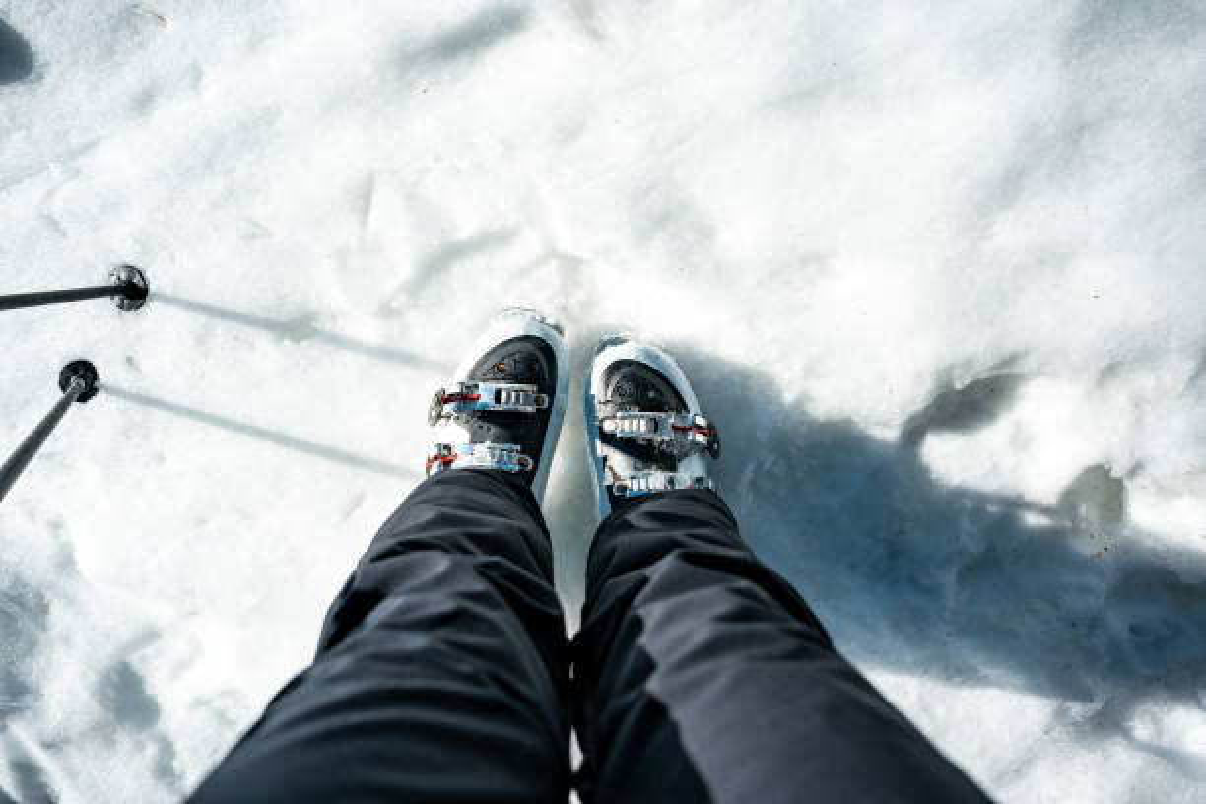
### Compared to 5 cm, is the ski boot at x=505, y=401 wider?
Yes.

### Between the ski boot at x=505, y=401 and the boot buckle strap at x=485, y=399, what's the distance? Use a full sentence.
The boot buckle strap at x=485, y=399 lies at a distance from the ski boot at x=505, y=401 of about 1.9 cm.

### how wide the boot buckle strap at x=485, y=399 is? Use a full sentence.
A grasp on the boot buckle strap at x=485, y=399 requires a jaw opening of about 2.5 cm.

